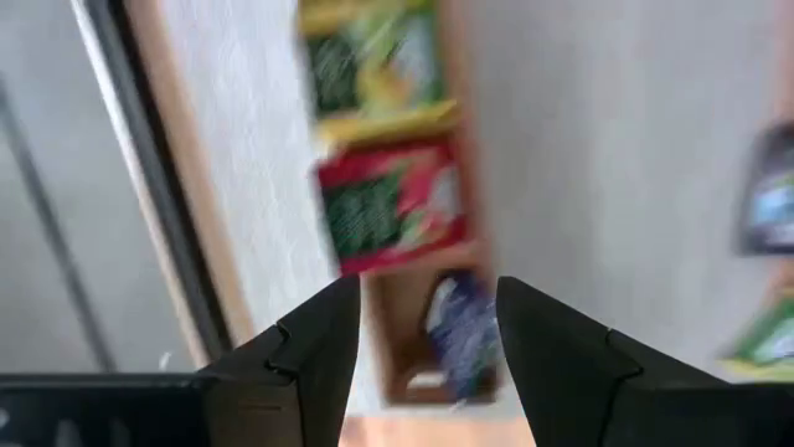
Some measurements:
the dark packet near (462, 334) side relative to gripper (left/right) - Right.
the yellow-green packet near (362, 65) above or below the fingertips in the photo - Above.
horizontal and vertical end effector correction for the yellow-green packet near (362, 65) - Left 1.2 inches, then up 2.5 inches.
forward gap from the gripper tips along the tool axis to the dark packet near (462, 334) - 4.1 inches.
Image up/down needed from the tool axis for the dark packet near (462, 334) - Down.
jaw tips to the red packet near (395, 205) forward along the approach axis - 5.0 inches.
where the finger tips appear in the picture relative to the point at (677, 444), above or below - Above.
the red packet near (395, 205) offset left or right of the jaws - Left 0.5 inches.
